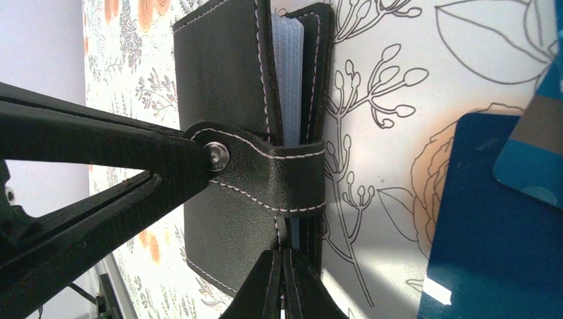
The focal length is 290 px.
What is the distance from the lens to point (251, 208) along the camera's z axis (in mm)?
99

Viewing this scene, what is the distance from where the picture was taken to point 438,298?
0.227ft

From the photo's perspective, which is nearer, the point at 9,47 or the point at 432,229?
the point at 432,229

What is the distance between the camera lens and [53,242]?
3.08 inches

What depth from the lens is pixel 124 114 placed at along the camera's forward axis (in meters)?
0.299

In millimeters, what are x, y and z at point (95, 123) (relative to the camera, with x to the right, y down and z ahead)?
(-48, -9, 74)

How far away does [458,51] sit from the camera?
6.3cm

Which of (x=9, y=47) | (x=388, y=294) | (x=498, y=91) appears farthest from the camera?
(x=9, y=47)

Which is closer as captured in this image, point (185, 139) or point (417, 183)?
point (417, 183)

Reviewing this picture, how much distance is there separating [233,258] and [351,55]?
0.272ft

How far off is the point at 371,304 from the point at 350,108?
58mm

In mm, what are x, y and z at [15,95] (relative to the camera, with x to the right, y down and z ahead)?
(-72, -17, 78)

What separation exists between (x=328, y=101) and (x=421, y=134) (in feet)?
0.103

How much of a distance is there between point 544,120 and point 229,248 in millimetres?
100

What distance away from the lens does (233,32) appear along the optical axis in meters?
0.092

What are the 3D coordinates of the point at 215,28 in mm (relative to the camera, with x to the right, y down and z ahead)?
(-23, -44, 98)

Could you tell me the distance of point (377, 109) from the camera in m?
0.079

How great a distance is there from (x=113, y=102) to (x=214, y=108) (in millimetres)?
294

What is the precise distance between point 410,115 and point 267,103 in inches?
1.53

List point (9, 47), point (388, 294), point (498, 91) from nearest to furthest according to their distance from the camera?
point (498, 91), point (388, 294), point (9, 47)

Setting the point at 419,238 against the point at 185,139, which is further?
the point at 185,139

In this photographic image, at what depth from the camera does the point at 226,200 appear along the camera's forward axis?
0.109 m

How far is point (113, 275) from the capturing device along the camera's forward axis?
1.379 ft
